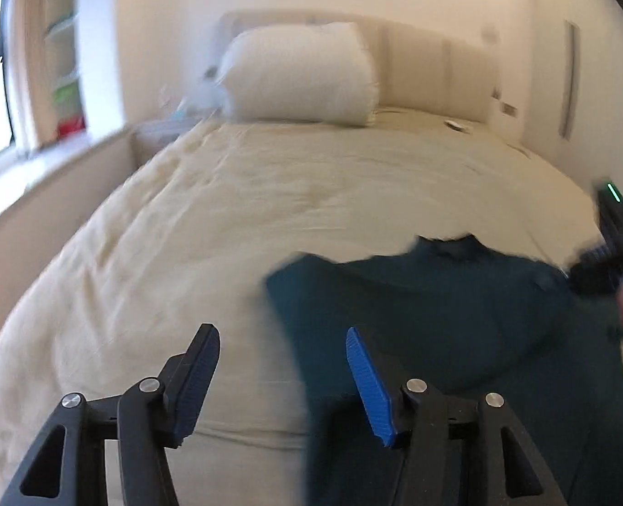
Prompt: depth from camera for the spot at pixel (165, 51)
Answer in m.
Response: 1.337

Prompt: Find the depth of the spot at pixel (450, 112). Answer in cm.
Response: 164.8

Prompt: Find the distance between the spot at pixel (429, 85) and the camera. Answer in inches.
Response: 60.0

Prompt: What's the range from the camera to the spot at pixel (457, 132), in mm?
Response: 1221

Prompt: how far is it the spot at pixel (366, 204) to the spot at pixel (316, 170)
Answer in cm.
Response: 16.4

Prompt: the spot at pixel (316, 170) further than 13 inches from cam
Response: yes

